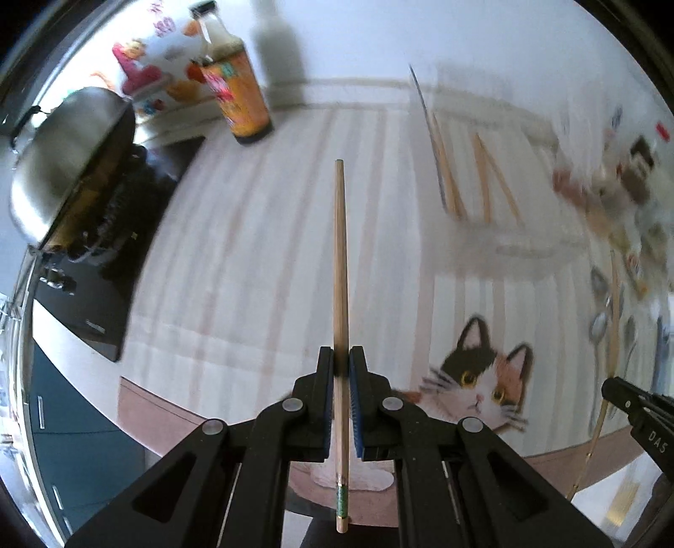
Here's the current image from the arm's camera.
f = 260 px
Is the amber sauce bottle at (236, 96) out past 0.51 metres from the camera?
No
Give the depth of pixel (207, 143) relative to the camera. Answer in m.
0.364 metres
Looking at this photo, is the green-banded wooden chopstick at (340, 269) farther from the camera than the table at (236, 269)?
No
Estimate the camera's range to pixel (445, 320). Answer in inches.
9.4 inches
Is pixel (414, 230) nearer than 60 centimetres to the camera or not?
Yes
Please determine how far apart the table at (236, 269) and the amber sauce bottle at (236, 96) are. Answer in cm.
23.6 centimetres
